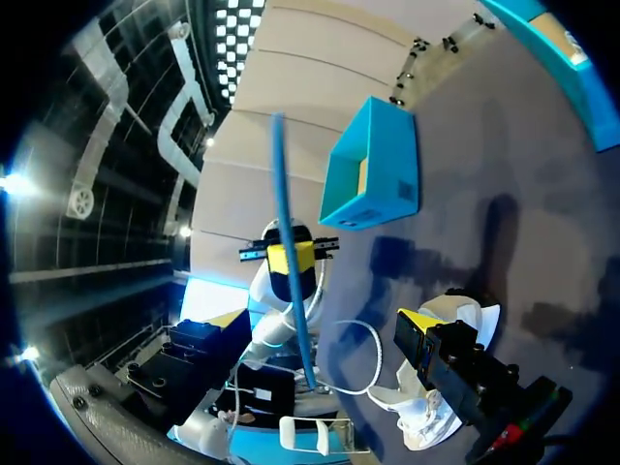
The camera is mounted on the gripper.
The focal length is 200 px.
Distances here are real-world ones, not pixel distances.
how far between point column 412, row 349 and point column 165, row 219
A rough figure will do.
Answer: 6.2 m
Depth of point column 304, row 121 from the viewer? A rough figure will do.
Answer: 2.0 m
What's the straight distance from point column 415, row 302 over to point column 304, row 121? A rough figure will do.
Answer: 2.2 m
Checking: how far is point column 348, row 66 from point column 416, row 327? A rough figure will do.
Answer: 2.6 m
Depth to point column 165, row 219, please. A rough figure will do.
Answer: 4.4 m
